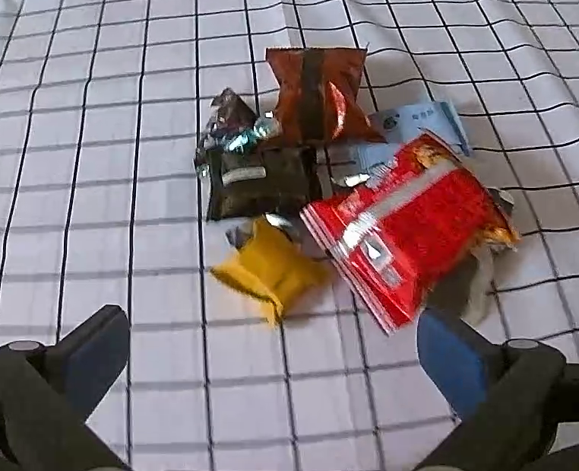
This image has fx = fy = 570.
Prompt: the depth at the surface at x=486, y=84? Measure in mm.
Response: ~458 millimetres

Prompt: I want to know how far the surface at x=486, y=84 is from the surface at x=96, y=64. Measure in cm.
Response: ~34.1 centimetres

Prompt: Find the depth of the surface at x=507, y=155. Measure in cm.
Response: ~41.8 centimetres

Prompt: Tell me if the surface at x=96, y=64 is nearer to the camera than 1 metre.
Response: yes

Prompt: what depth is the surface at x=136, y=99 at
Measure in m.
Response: ~0.440 metres

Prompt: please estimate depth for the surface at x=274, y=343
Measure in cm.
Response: ~34.1 centimetres

